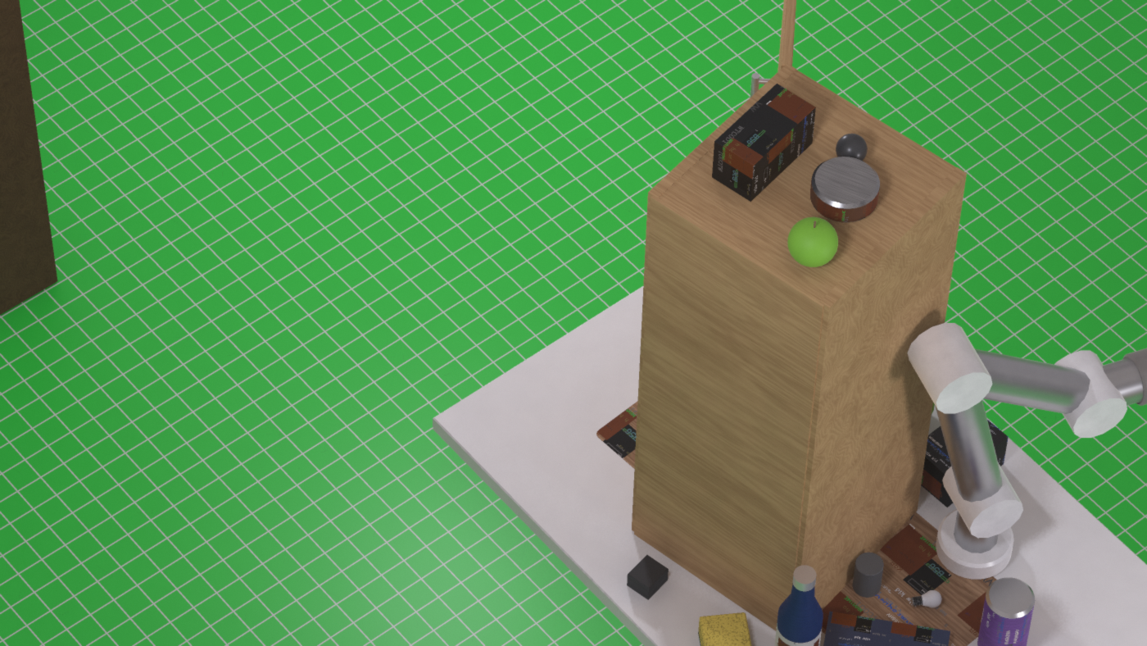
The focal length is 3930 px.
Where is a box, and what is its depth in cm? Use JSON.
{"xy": [763, 142], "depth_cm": 485.5}
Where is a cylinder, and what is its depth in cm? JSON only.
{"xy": [868, 575], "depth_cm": 535.7}
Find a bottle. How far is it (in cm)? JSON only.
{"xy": [800, 612], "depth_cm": 517.7}
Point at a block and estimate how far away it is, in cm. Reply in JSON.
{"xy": [647, 577], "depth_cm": 537.9}
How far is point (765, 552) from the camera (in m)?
5.247
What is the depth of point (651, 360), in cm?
513.4
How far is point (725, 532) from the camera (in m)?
5.286
